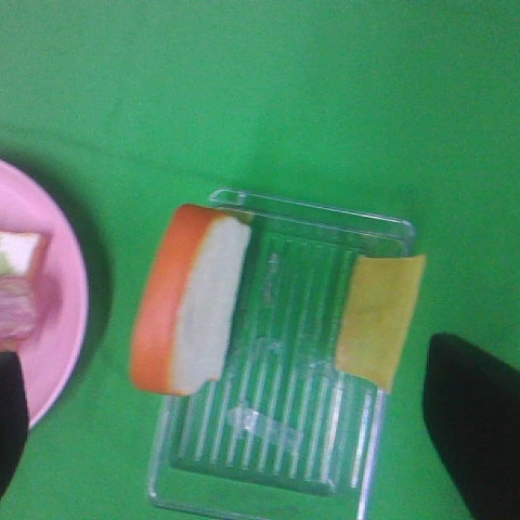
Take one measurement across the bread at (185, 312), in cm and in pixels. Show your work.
Actual size ≈ 9.4 cm
Endpoints: (169, 395), (207, 208)
Size in the image = sqrt((207 - 169)^2 + (395 - 208)^2) = 191 px
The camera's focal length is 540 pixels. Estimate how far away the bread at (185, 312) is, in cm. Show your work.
Distance = focal length * actual size / size in the image = 540 * 9.4 / 191 = 26.6 cm
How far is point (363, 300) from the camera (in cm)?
37.7
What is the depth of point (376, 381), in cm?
34.0
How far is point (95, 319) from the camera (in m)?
0.384
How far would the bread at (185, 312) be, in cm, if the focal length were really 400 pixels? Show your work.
Distance = focal length * actual size / size in the image = 400 * 9.4 / 191 = 19.7 cm
